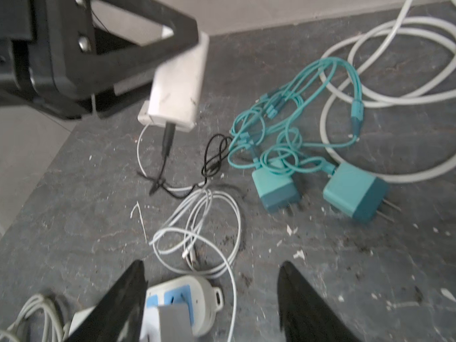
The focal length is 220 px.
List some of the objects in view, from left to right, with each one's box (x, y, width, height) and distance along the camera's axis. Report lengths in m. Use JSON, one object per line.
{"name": "black cable", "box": [137, 133, 95, 66], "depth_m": 0.337}
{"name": "white charging cable", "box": [149, 184, 92, 158], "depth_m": 0.313}
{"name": "black cable", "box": [149, 122, 27, 74], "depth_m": 0.163}
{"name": "teal charging cable", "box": [228, 57, 135, 119], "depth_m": 0.334}
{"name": "teal usb charger", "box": [252, 160, 49, 53], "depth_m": 0.248}
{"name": "teal usb charger", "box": [323, 163, 66, 60], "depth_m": 0.215}

